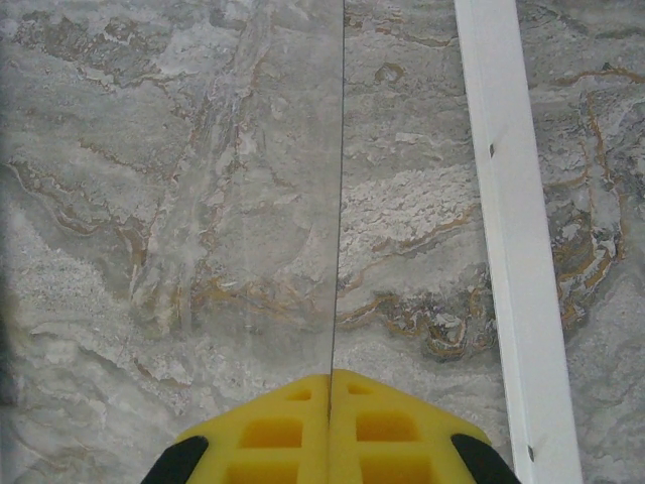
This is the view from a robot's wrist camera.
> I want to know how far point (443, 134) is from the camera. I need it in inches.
7.9
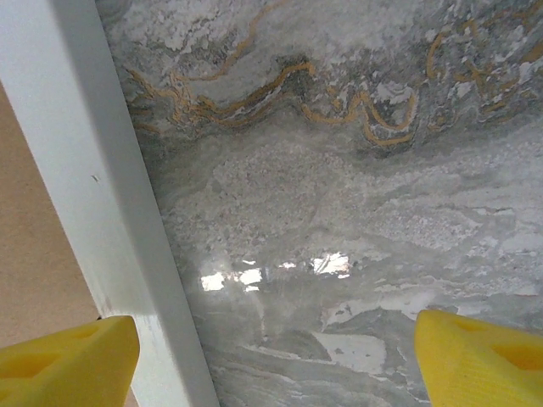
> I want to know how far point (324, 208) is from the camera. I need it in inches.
4.7
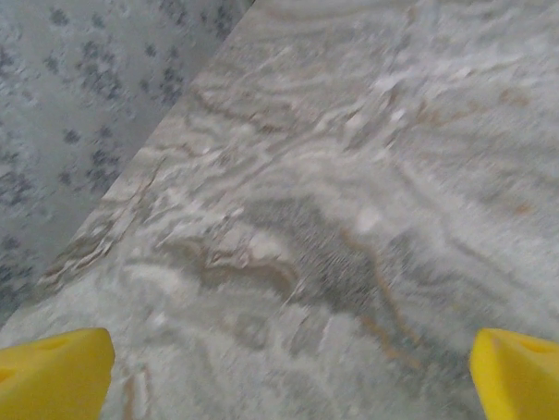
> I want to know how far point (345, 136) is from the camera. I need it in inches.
8.6
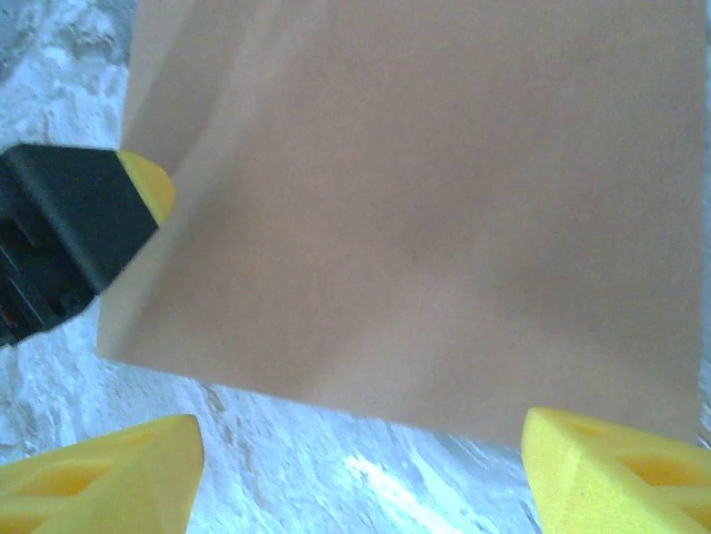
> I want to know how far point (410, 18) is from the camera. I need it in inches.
7.6
